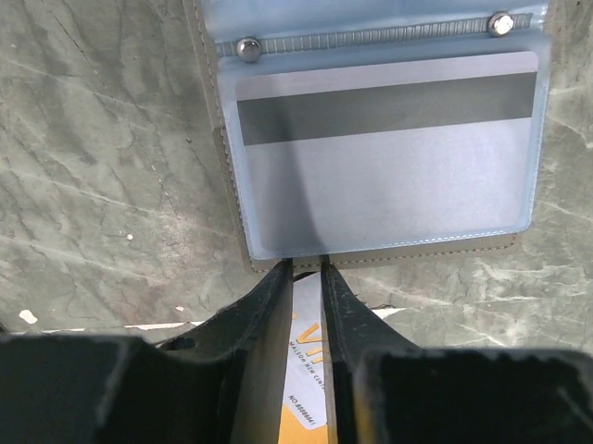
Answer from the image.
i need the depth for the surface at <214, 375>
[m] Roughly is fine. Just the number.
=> 0.04
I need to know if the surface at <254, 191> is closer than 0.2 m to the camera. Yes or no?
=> Yes
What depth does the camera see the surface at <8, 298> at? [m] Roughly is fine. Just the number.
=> 0.16
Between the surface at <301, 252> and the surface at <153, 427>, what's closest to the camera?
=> surface at <153, 427>
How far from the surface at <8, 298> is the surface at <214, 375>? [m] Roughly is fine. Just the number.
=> 0.16
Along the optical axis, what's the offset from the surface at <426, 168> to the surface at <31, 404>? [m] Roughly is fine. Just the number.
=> -0.09
